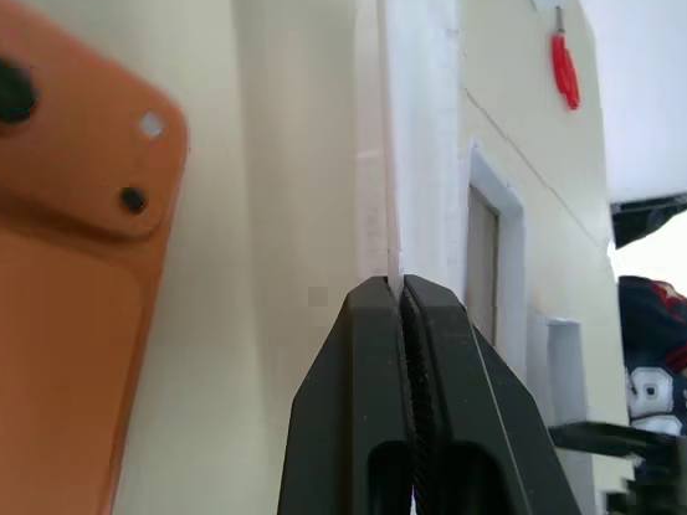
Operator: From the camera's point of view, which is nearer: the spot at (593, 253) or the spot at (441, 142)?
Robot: spot at (441, 142)
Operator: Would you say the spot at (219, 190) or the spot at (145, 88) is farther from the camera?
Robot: spot at (219, 190)
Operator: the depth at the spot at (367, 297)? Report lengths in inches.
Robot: 3
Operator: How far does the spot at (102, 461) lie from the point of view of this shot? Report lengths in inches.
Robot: 4
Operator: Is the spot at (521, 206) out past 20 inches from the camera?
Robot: Nope
